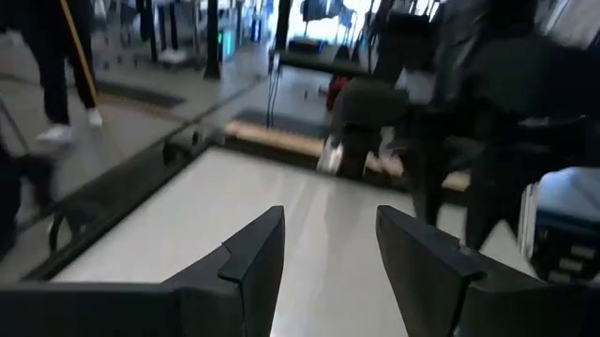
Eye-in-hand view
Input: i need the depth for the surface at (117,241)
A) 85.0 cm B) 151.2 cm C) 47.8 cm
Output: C
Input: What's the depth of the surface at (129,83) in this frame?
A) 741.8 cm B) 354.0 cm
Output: B
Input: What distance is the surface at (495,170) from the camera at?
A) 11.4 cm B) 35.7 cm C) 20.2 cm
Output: C
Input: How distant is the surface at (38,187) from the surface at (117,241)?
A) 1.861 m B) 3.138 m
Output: A
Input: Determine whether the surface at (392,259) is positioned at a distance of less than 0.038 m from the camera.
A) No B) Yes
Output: A
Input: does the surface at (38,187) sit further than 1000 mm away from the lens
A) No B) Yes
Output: B
